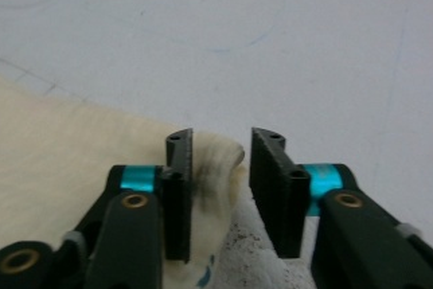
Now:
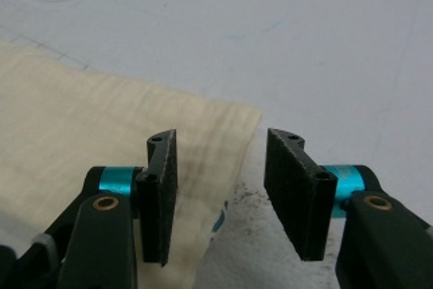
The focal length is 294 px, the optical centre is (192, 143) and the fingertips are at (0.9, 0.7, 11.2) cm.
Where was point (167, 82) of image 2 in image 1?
[147, 104]
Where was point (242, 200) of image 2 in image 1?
[235, 245]
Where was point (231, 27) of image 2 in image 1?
[216, 39]
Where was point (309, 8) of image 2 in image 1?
[298, 17]
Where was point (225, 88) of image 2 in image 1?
[211, 110]
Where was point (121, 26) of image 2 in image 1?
[93, 37]
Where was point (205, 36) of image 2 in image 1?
[187, 50]
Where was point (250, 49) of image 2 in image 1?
[237, 64]
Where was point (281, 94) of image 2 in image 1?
[272, 117]
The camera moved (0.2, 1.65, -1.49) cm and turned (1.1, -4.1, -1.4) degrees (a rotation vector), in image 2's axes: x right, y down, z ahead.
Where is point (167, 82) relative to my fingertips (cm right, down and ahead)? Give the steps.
In image 1: (147, 104)
Lens distortion: small
With the camera's turn undone = (147, 104) rotated by (-1.1, 4.1, 1.4) degrees = (169, 109)
Parallax in y = 109 - 82 = 27 px
Pixels from centre = 109 - 143 = -34 px
Depth = (focal length * move down - pixels from centre * move ahead) / parallax = (294 * 1.65 - (-34) * (-1.49)) / 27 = (485.1 - 50.66) / 27 = 434.44 / 27 = 16.1 cm
Right of the camera = (x - centre x) * depth / focal length = (167 - 192) * 16.1 / 294 = -1.4 cm
Down from the camera = (y - centre y) * depth / focal length = (82 - 143) * 16.1 / 294 = -3.3 cm
From the fingertips = (right, down, depth) - fingertips = (-1.4, -3.3, 16.1) - (0.9, 0.7, 11.2) = (-2.3, -4.0, 4.9) cm
Between the fingers? no
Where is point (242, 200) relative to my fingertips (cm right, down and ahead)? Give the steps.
In image 1: (235, 245)
Lens distortion: small
With the camera's turn undone = (235, 245) rotated by (-1.1, 4.1, 1.4) degrees = (254, 254)
Parallax in y = 254 - 200 = 54 px
Pixels from centre = 254 - 143 = 111 px
Depth = (focal length * move down - pixels from centre * move ahead) / parallax = (294 * 1.65 - 111 * (-1.49)) / 54 = (485.1 - (-165.39)) / 54 = 650.49 / 54 = 12.0 cm
Right of the camera = (x - centre x) * depth / focal length = (242 - 192) * 12.0 / 294 = 2.0 cm
Down from the camera = (y - centre y) * depth / focal length = (200 - 143) * 12.0 / 294 = 2.3 cm
From the fingertips = (right, down, depth) - fingertips = (2.0, 2.3, 12.0) - (0.9, 0.7, 11.2) = (1.1, 1.6, 0.8) cm
Between the fingers? no
